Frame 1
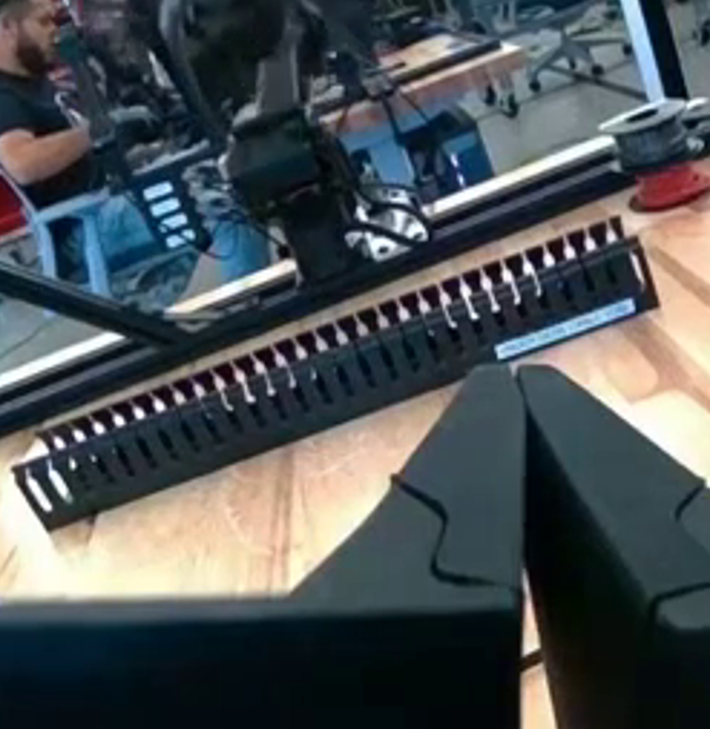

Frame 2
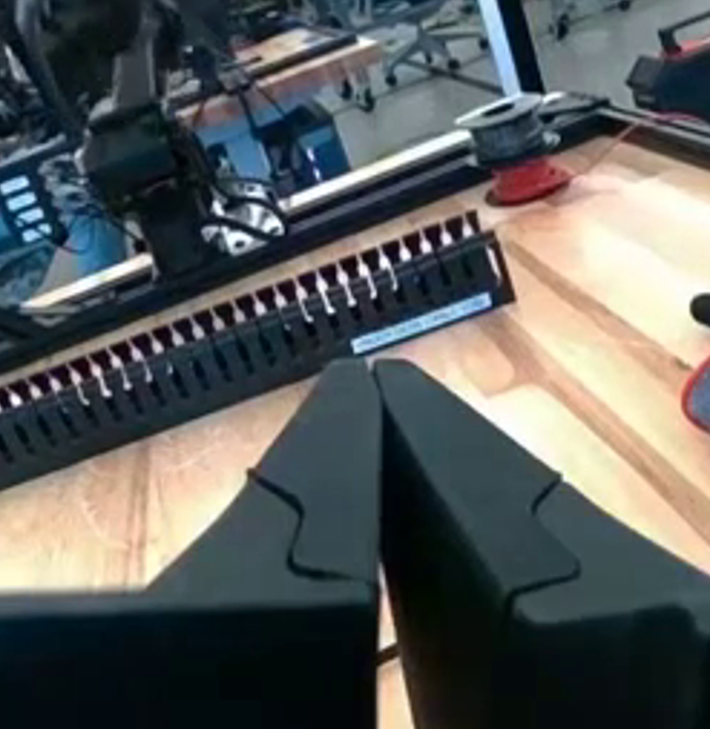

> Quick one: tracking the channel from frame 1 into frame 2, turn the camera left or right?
left
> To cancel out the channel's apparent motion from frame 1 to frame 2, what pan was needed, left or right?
left
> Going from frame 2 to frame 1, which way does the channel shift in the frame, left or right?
right
